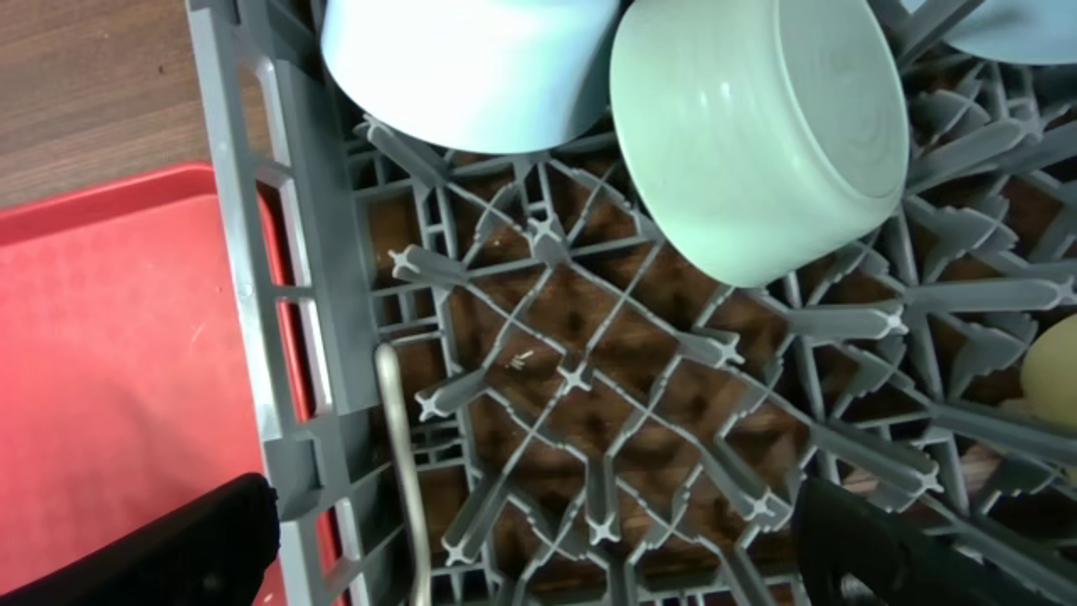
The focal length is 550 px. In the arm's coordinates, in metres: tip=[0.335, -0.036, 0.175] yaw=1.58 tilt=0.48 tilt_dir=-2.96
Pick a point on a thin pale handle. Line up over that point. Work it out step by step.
Thin pale handle: at (406, 463)
Where the gripper would land: (565, 388)
Gap right in the image ≈ -0.073 m
Gap up in the image ≈ -0.034 m
Image right, in the arm's axes = (cos(yaw), sin(yaw)) = (cos(1.58), sin(1.58)) = (-0.009, 1.000)
Image up, in the arm's axes = (-sin(yaw), cos(yaw)) = (-1.000, -0.009)
Move = gap right · image right + gap up · image up = -0.073 · (-0.009, 1.000) + (-0.034) · (-1.000, -0.009) = (0.035, -0.073) m
Target = tip + move = (0.335, -0.036) + (0.035, -0.073) = (0.370, -0.109) m
Distance to move = √(0.035² + (-0.073)²) = 0.081 m
Lined up already (within 0.02 m)? 0.081 ≥ 0.02, so no
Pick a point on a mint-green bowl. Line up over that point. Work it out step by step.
Mint-green bowl: at (766, 125)
Where the gripper would land: (565, 388)
Gap right in the image ≈ 0.061 m
Gap up in the image ≈ 0.087 m
Image right, in the arm's axes = (cos(yaw), sin(yaw)) = (cos(1.58), sin(1.58)) = (-0.009, 1.000)
Image up, in the arm's axes = (-sin(yaw), cos(yaw)) = (-1.000, -0.009)
Move = gap right · image right + gap up · image up = 0.061 · (-0.009, 1.000) + 0.087 · (-1.000, -0.009) = (-0.088, 0.060) m
Target = tip + move = (0.335, -0.036) + (-0.088, 0.060) = (0.247, 0.024) m
Distance to move = √((-0.088)² + 0.060²) = 0.107 m
Lined up already (within 0.02 m)? 0.107 ≥ 0.02, so no
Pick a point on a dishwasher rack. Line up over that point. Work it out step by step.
Dishwasher rack: at (572, 364)
Where the gripper would land: (565, 388)
Gap right in the image ≈ 0.004 m
Gap up in the image ≈ 0.011 m
Image right, in the arm's axes = (cos(yaw), sin(yaw)) = (cos(1.58), sin(1.58)) = (-0.009, 1.000)
Image up, in the arm's axes = (-sin(yaw), cos(yaw)) = (-1.000, -0.009)
Move = gap right · image right + gap up · image up = 0.004 · (-0.009, 1.000) + 0.011 · (-1.000, -0.009) = (-0.011, 0.004) m
Target = tip + move = (0.335, -0.036) + (-0.011, 0.004) = (0.324, -0.032) m
Distance to move = √((-0.011)² + 0.004²) = 0.012 m
Lined up already (within 0.02 m)? 0.012 < 0.02, so yes
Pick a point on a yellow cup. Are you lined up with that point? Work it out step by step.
Yellow cup: at (1055, 379)
Where the gripper would land: (565, 388)
Gap right in the image ≈ 0.192 m
Gap up in the image ≈ 0.010 m
Image right, in the arm's axes = (cos(yaw), sin(yaw)) = (cos(1.58), sin(1.58)) = (-0.009, 1.000)
Image up, in the arm's axes = (-sin(yaw), cos(yaw)) = (-1.000, -0.009)
Move = gap right · image right + gap up · image up = 0.192 · (-0.009, 1.000) + 0.010 · (-1.000, -0.009) = (-0.012, 0.192) m
Target = tip + move = (0.335, -0.036) + (-0.012, 0.192) = (0.323, 0.156) m
Distance to move = √((-0.012)² + 0.192²) = 0.192 m
Lined up (within 0.02 m)? 0.192 ≥ 0.02, so no
